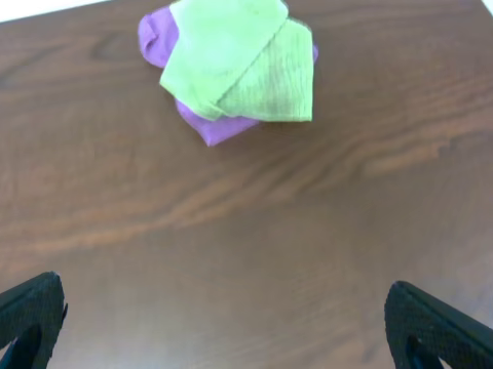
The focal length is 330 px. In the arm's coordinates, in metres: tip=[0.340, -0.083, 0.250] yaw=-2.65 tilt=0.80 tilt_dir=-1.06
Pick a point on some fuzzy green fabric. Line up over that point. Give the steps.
Fuzzy green fabric: at (238, 71)
Spot straight below the gripper: (228, 309)
Offset right in the picture ≈ 0.013 m
Offset up in the picture ≈ 0.260 m
Picture right, in the arm's axes = (cos(yaw), sin(yaw)) = (cos(-2.65), sin(-2.65)) = (-0.882, -0.472)
Picture up, in the arm's axes = (-sin(yaw), cos(yaw)) = (0.472, -0.882)
Move = offset right × picture right + offset up × picture up = 0.013 × (-0.882, -0.472) + 0.260 × (0.472, -0.882) = (0.111, -0.235) m
Target = tip + move = (0.340, -0.083) + (0.111, -0.235) = (0.451, -0.318) m
Distance to move = √(0.111² + (-0.235)²) = 0.260 m
Lined up before the move (within 0.02 m)? 0.260 ≥ 0.02, so no
